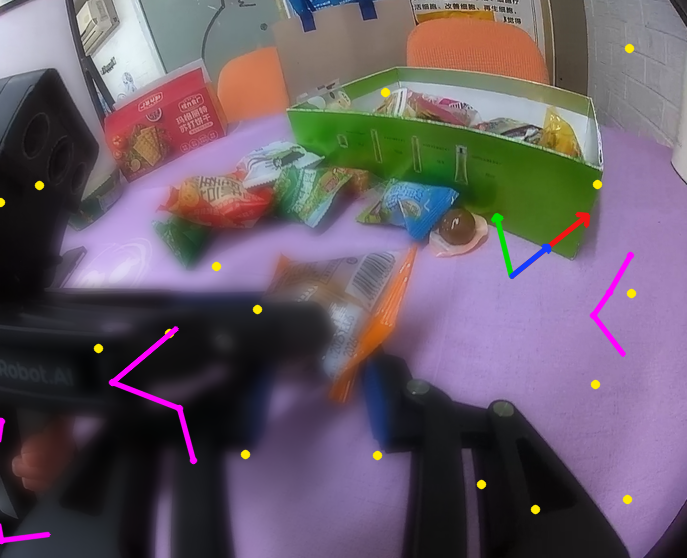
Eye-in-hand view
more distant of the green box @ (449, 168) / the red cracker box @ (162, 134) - the red cracker box
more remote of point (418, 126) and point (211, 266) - point (211, 266)
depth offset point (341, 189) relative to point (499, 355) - 11 cm
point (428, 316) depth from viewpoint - 15 cm
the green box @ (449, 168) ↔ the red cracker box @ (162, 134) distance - 50 cm
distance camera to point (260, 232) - 23 cm
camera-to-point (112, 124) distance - 37 cm
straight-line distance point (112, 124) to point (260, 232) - 47 cm
